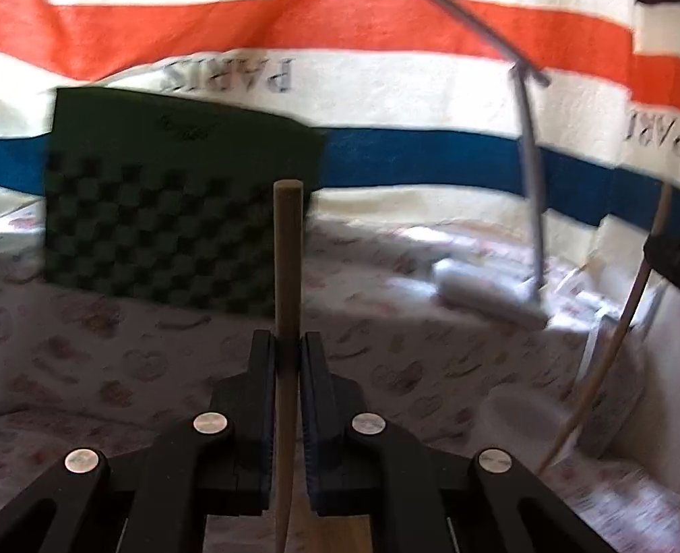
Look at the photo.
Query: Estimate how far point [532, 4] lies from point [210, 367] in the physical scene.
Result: Approx. 46.6 cm.
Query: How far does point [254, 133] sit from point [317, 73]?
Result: Approx. 18.7 cm.
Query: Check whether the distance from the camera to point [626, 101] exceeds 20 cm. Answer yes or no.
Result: Yes.
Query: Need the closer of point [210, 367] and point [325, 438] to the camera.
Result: Point [325, 438].
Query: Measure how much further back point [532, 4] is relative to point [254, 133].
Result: Approx. 9.9 cm.
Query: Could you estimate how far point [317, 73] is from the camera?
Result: Approx. 37.3 cm.
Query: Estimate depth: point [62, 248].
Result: Approx. 22.4 cm.
